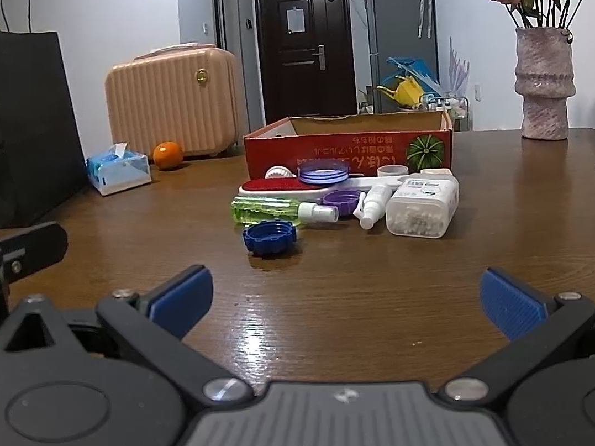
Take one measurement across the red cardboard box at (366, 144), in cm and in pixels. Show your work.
True span ≈ 31.0 cm
Edge pixels: (245, 151), (451, 140)
Span in the image = √((451 - 245)² + (151 - 140)²) = 206 px
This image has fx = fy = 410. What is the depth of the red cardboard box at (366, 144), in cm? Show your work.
Depth = focal length × true span / span in the image = 410 × 31.0 / 206 = 61.7 cm
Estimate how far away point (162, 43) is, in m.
2.856
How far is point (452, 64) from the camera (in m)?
2.736
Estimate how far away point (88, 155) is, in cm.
308.6
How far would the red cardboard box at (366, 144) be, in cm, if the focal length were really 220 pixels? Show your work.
Depth = focal length × true span / span in the image = 220 × 31.0 / 206 = 33.1 cm
